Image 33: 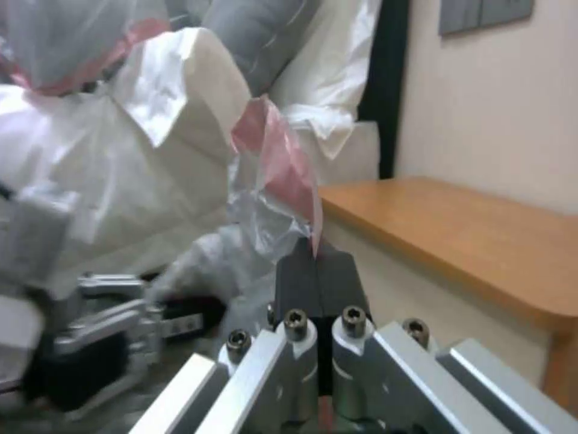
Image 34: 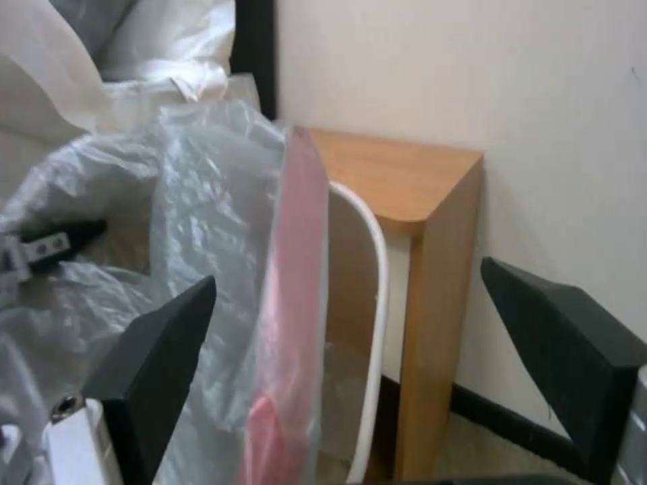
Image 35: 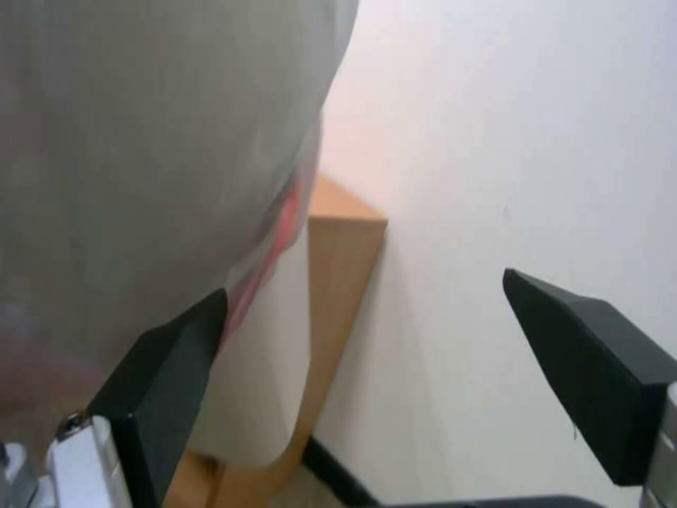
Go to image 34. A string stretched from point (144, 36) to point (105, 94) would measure 233 mm.
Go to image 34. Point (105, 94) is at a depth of 433 mm.
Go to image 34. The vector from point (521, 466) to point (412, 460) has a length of 264 mm.
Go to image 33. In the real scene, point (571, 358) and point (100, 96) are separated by 618 mm, point to point.
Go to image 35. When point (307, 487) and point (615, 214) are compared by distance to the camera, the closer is point (615, 214).
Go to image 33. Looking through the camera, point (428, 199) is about 525 mm away.
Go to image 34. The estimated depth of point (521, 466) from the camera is 633 mm.
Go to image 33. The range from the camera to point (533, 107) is 506 mm.
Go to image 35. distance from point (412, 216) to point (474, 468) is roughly 357 mm
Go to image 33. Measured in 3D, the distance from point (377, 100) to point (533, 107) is 307 mm.
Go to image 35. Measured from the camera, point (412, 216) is 639 mm away.
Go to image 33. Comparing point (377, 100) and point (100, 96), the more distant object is point (377, 100).
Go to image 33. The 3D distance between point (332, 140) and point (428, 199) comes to 216 mm.
